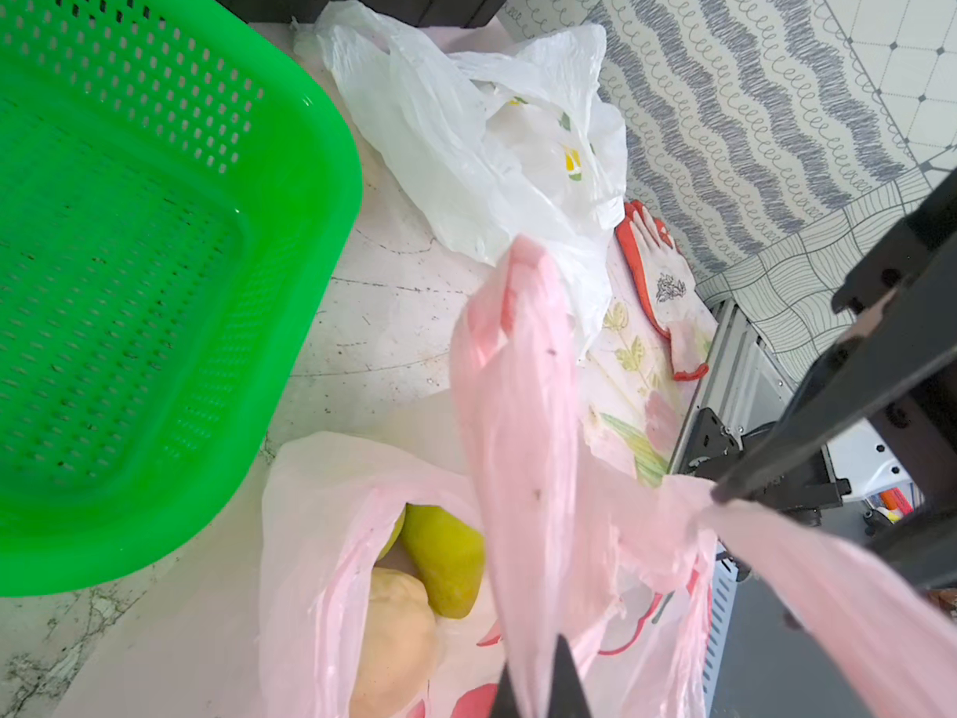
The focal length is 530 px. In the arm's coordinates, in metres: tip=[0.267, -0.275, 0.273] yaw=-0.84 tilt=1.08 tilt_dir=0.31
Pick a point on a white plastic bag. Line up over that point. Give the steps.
White plastic bag: at (484, 187)
Spot straight below the gripper: (244, 662)
Gap right in the image ≈ 0.071 m
Gap up in the image ≈ 0.276 m
Image right, in the arm's axes = (cos(yaw), sin(yaw)) = (cos(-0.84), sin(-0.84)) = (0.667, -0.745)
Image up, in the arm's axes = (-sin(yaw), cos(yaw)) = (0.745, 0.667)
Move = gap right × image right + gap up × image up = 0.071 × (0.667, -0.745) + 0.276 × (0.745, 0.667) = (0.253, 0.131) m
Target = tip + move = (0.267, -0.275) + (0.253, 0.131) = (0.520, -0.144) m
Length of the move = √(0.253² + 0.131²) = 0.285 m
Lined up before moving (within 0.02 m)? 0.285 ≥ 0.02, so no
